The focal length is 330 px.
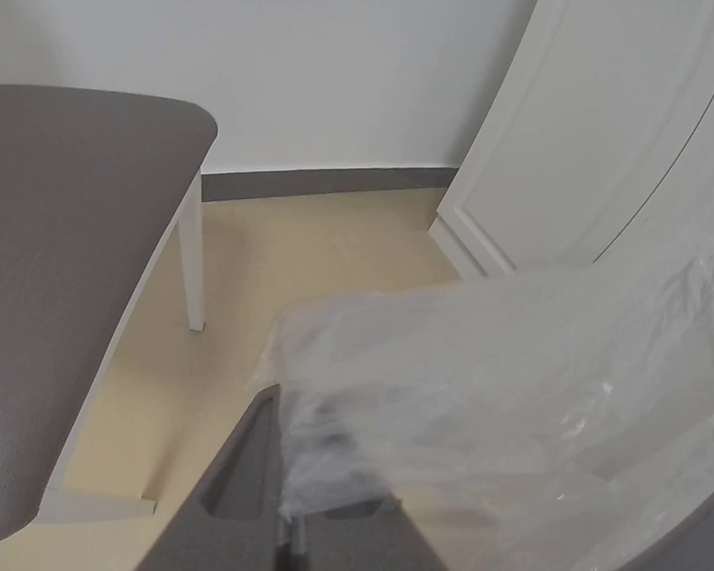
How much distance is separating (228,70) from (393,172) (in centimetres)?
62.0

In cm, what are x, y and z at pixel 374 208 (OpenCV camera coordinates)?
(5.7, -23.7, 99.5)

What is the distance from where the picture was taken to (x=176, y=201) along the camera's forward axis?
0.204 metres

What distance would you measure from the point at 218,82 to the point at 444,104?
657 mm

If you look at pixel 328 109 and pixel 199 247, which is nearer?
pixel 199 247

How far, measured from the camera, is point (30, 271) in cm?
11.7

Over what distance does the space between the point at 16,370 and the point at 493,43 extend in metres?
1.129

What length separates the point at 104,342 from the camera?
0.131m

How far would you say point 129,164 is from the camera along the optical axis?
0.189 metres

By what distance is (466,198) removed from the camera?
0.826 metres

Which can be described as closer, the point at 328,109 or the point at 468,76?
the point at 328,109

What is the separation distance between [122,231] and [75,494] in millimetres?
488

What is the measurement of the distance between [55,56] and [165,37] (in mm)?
225

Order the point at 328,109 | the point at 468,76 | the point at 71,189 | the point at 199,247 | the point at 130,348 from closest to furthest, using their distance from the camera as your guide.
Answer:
the point at 71,189
the point at 199,247
the point at 130,348
the point at 328,109
the point at 468,76

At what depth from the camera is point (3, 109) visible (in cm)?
16.8

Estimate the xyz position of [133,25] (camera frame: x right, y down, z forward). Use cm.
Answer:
(-38.7, -46.2, 37.2)

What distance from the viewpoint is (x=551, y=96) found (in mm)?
559

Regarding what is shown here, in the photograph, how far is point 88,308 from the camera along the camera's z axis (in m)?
0.127

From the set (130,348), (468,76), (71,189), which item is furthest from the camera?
(468,76)

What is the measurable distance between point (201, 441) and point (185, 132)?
0.470 m

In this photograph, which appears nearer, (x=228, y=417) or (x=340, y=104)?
(x=228, y=417)

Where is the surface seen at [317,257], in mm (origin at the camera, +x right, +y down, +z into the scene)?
(-95, -67, 795)

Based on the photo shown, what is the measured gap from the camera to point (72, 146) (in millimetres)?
176
